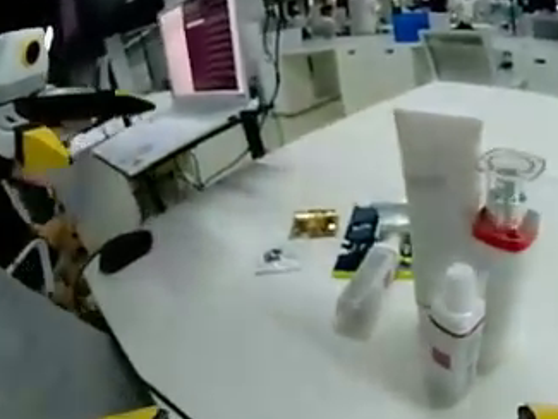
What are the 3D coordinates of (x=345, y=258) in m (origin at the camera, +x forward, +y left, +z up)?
(0.405, -0.076, -0.055)

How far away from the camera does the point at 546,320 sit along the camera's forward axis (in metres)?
0.249

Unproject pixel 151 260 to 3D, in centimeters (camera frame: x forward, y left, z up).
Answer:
(52.5, 19.4, -7.1)

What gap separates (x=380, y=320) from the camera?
0.314 meters

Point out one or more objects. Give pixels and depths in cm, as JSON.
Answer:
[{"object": "red-collared bottle", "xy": [503, 242], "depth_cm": 17.9}, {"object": "white tube", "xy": [435, 203], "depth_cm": 22.4}]

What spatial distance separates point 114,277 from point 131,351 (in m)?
0.183

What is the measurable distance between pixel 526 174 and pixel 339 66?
3.124 metres

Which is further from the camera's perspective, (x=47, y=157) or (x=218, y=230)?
(x=218, y=230)

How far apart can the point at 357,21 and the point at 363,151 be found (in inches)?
189.38

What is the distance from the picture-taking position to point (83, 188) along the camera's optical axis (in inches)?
68.97

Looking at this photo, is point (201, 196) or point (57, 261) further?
point (57, 261)

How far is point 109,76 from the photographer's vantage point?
142.2 centimetres

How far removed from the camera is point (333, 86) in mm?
3903

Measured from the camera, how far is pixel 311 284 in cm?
38.5

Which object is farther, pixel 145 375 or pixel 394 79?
pixel 394 79

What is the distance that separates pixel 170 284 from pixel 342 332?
24.5cm

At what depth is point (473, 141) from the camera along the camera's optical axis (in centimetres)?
18.8

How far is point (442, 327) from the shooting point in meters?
0.189
